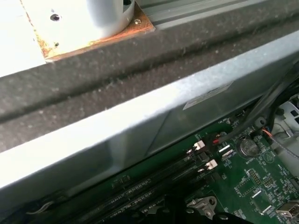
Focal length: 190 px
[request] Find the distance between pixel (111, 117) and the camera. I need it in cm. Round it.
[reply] 3 cm
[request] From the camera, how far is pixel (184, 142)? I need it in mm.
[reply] 191 mm
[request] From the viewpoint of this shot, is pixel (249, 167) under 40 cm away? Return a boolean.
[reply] true
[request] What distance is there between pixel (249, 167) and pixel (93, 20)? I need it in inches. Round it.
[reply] 10 in
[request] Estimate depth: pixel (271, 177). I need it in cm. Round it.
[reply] 19 cm
